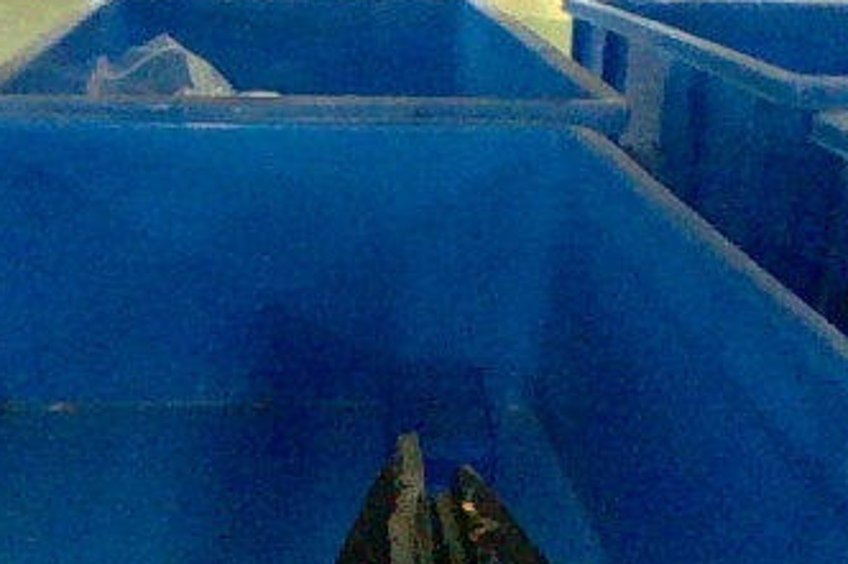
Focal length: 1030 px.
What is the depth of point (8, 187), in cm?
50.3
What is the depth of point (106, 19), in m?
0.862
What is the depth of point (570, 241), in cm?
48.3
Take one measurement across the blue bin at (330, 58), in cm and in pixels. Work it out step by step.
True size ≈ 34.5 cm
Opposite edges: (28, 48), (572, 66)
Size in pixels = √((572 - 28)² + (66 - 48)²) = 544 px
